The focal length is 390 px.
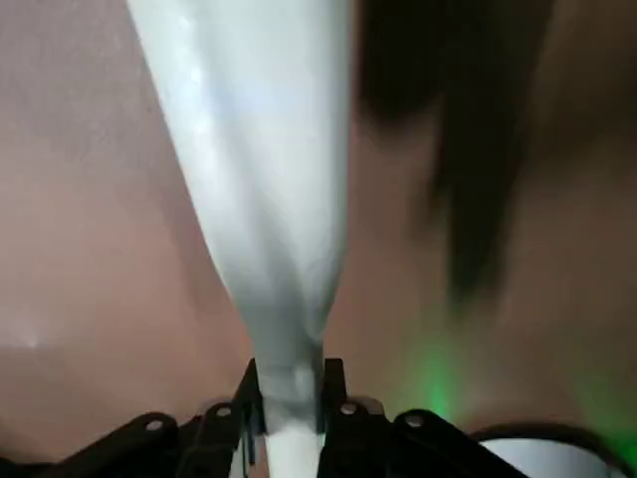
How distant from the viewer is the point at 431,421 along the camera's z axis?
0.100 meters

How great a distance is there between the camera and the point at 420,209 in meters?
0.205

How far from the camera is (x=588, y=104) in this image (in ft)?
0.530

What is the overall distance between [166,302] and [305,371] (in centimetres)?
19.5

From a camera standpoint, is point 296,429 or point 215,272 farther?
point 215,272

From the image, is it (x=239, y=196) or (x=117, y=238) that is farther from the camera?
(x=117, y=238)

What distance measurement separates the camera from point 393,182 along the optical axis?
0.197 metres

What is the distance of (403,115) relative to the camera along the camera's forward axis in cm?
17.4

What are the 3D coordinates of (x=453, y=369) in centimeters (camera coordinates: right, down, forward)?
(10.2, 9.9, 29.4)

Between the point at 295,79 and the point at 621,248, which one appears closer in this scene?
the point at 295,79

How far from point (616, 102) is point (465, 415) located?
0.276 meters

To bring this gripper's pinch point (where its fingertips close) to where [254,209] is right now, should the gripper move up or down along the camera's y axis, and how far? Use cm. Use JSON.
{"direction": "up", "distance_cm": 6.3}

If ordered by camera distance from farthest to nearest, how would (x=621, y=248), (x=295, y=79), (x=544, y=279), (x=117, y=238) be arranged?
(x=117, y=238), (x=544, y=279), (x=621, y=248), (x=295, y=79)

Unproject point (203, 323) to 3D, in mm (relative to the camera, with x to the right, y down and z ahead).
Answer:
(-89, 63, 295)

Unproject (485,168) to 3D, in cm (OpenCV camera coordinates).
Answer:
(8.0, -3.5, 18.6)

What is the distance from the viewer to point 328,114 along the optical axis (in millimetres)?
91

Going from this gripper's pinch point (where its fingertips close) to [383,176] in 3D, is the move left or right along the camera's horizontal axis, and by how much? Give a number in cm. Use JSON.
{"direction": "right", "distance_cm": 4.1}

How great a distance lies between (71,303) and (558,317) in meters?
0.353

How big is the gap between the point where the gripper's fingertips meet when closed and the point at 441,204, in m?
0.113

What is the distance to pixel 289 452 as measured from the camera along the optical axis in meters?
0.139

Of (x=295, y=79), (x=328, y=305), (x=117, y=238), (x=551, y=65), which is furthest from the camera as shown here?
(x=117, y=238)

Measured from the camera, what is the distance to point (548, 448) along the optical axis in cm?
31.5

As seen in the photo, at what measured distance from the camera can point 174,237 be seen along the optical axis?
0.793 ft

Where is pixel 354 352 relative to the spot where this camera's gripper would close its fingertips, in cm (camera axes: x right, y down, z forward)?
(3.5, 3.1, 13.9)

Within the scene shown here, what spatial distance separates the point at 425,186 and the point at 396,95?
5.0 centimetres

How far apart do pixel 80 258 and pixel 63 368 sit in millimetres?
177
